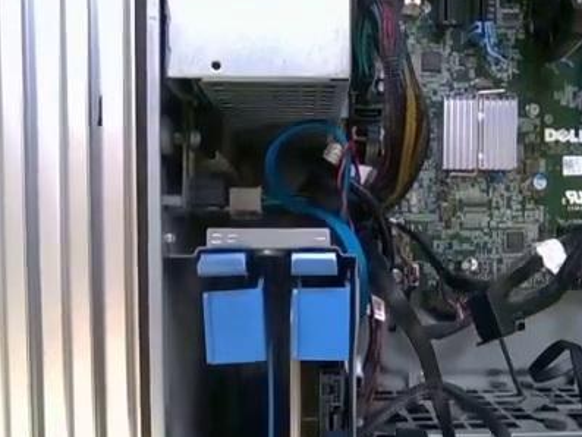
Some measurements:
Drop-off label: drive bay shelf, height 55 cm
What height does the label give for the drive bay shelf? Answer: The label gives a height of 55 cm.
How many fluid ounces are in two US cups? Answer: 16 fluid ounces
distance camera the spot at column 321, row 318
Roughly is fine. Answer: approximately 0.21m
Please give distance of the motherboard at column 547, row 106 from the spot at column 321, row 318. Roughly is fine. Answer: approximately 0.22m
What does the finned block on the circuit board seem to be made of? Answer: Silvery metal
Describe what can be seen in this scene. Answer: This is a view inside an open computer case. A metal box sits at the top, with a green circuit board to its right and two blue plastic pieces below it. Bundles of cables run through the middle, and a ridged metal surface fills the left side.
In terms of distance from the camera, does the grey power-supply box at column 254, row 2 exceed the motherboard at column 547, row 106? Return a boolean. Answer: false
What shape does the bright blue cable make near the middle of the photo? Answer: It curves round in a loop.
